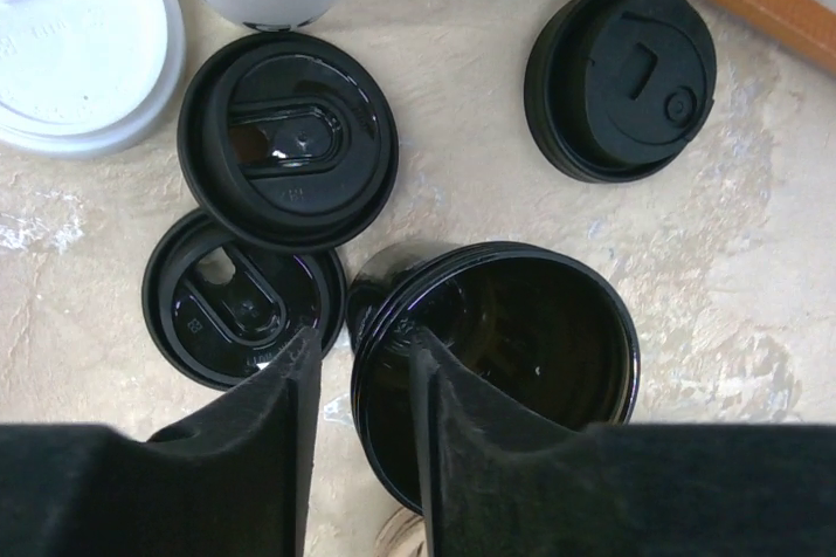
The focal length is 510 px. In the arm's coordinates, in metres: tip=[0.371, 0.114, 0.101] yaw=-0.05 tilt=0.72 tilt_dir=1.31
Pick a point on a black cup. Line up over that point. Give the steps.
Black cup: pixel (520, 309)
Where the gripper would land: (365, 337)
Gap right in the picture ≈ 0.059 m
Gap up in the picture ≈ 0.001 m
Picture right, in the arm's axes = (cos(yaw), sin(yaw)) = (cos(-0.05), sin(-0.05)) = (0.999, -0.050)
Picture up, in the arm's axes = (-sin(yaw), cos(yaw)) = (0.050, 0.999)
Move = gap right × picture right + gap up × picture up = 0.059 × (0.999, -0.050) + 0.001 × (0.050, 0.999) = (0.059, -0.002) m
New position = tip + move = (0.371, 0.114) + (0.059, -0.002) = (0.430, 0.112) m
Distance to move = √(0.059² + (-0.002)²) = 0.059 m
Lined up before moving (within 0.02 m)? 0.059 ≥ 0.02, so no
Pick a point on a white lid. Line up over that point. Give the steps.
White lid: pixel (53, 69)
Where the gripper would land: (365, 337)
Gap right in the picture ≈ -0.097 m
Gap up in the picture ≈ 0.082 m
Picture right, in the arm's axes = (cos(yaw), sin(yaw)) = (cos(-0.05), sin(-0.05)) = (0.999, -0.050)
Picture up, in the arm's axes = (-sin(yaw), cos(yaw)) = (0.050, 0.999)
Move = gap right × picture right + gap up × picture up = -0.097 × (0.999, -0.050) + 0.082 × (0.050, 0.999) = (-0.093, 0.087) m
New position = tip + move = (0.371, 0.114) + (-0.093, 0.087) = (0.278, 0.201) m
Distance to move = √((-0.093)² + 0.087²) = 0.127 m
Lined up before moving (within 0.02 m)? 0.127 ≥ 0.02, so no
